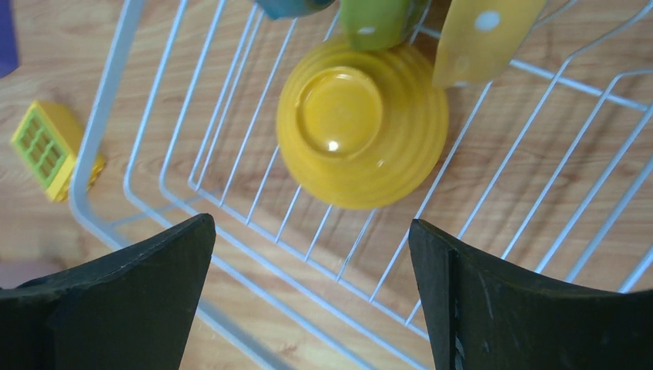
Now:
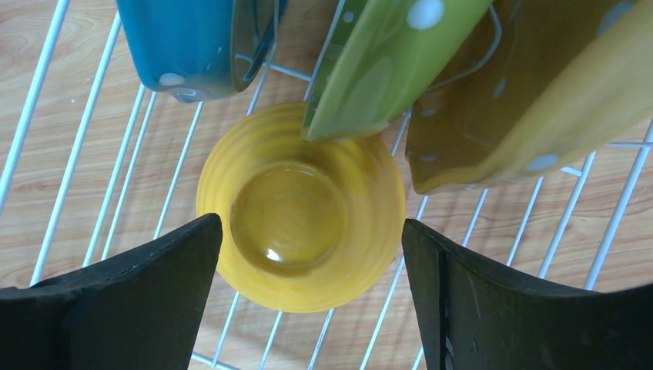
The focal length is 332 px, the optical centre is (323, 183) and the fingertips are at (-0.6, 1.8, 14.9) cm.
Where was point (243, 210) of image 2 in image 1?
[304, 106]
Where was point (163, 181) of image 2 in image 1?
[257, 100]
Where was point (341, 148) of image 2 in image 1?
[387, 63]
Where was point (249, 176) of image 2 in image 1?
[310, 79]
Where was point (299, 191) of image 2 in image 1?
[347, 92]
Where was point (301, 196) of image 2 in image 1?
[348, 96]
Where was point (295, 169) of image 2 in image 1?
[346, 74]
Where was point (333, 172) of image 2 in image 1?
[377, 80]
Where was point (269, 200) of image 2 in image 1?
[323, 98]
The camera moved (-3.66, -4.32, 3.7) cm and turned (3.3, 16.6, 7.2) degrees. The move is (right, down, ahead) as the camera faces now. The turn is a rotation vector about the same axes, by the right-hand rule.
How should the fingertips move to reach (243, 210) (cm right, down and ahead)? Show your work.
Same point in image 1: (304, 106)
Lens distortion: small
Corrected for the turn = (304, 106) rotated by (-3.3, -16.6, -7.2) degrees = (195, 131)
Parallax in y = 131 − 210 = -79 px
Pixels from centre = 131 − 183 = -52 px
Depth = (focal length × move down − pixels from centre × move ahead) / parallax = (332 × (-4.32) − (-52) × 3.7) / (-79) = (-1434.24 − (-192.4)) / (-79) = -1241.84 / (-79) = 15.7 cm
Right of the camera = (x − centre x) × depth / focal length = (243 − 323) × 15.7 / 332 = -3.8 cm
Down from the camera = (y − centre y) × depth / focal length = (210 − 183) × 15.7 / 332 = 1.3 cm
From the fingertips = (right, down, depth) − fingertips = (-3.8, 1.3, 15.7) − (-0.6, 1.8, 14.9) = (-3.2, -0.5, 0.8) cm
Would the fingertips close on that exact spot? maybe
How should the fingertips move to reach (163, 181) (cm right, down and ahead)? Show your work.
Same point in image 1: (257, 100)
Lens distortion: small
Corrected for the turn = (257, 100) rotated by (-3.3, -16.6, -7.2) degrees = (139, 128)
Parallax in y = 128 − 181 = -53 px
Pixels from centre = 128 − 183 = -55 px
Depth = (focal length × move down − pixels from centre × move ahead) / parallax = (332 × (-4.32) − (-55) × 3.7) / (-53) = (-1434.24 − (-203.5)) / (-53) = -1230.74 / (-53) = 23.2 cm
Right of the camera = (x − centre x) × depth / focal length = (163 − 323) × 23.2 / 332 = -11.2 cm
Down from the camera = (y − centre y) × depth / focal length = (181 − 183) × 23.2 / 332 = -0.1 cm
From the fingertips = (right, down, depth) − fingertips = (-11.2, -0.1, 23.2) − (-0.6, 1.8, 14.9) = (-10.6, -1.9, 8.3) cm
Would the fingertips close on that exact spot? no
